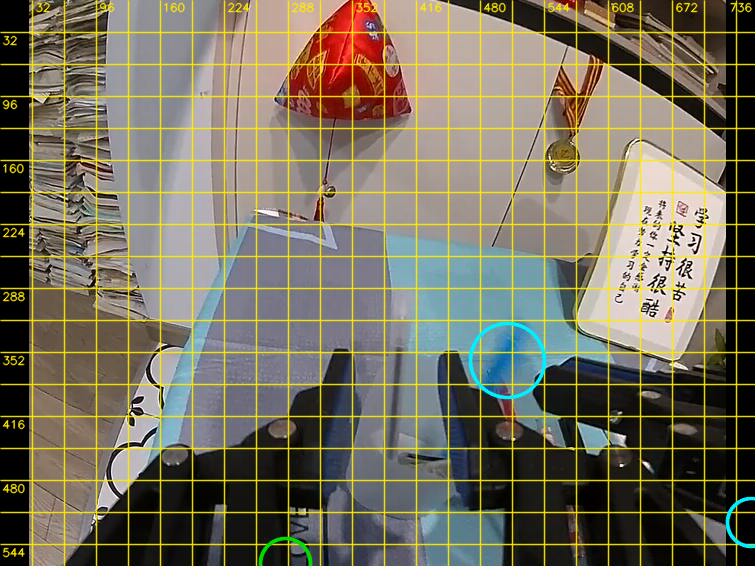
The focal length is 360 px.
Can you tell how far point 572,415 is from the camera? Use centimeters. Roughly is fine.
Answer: Point 572,415 is at a depth of 11 centimeters.
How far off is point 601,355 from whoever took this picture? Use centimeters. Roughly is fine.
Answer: Measured from the camera, point 601,355 is 35 centimeters away.
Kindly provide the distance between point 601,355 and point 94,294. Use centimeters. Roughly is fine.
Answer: Between point 601,355 and point 94,294, the distance is 121 centimeters.
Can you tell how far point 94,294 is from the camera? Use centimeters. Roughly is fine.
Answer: The depth of point 94,294 is 85 centimeters.
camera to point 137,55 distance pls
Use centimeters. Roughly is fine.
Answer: Point 137,55 sits 40 centimeters from the camera.
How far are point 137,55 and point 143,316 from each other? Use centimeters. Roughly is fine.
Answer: Between point 137,55 and point 143,316, the distance is 69 centimeters.
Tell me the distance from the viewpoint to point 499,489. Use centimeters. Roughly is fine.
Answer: From the viewpoint of this photo, point 499,489 is 6 centimeters away.
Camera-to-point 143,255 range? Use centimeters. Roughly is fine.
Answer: The camera is separated from point 143,255 by 66 centimeters.
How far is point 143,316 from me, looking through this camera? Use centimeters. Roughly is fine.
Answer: Point 143,316 appears at a camera distance of 85 centimeters.
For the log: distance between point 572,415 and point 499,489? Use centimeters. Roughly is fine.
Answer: Measured point to point, point 572,415 and point 499,489 are 7 centimeters apart.
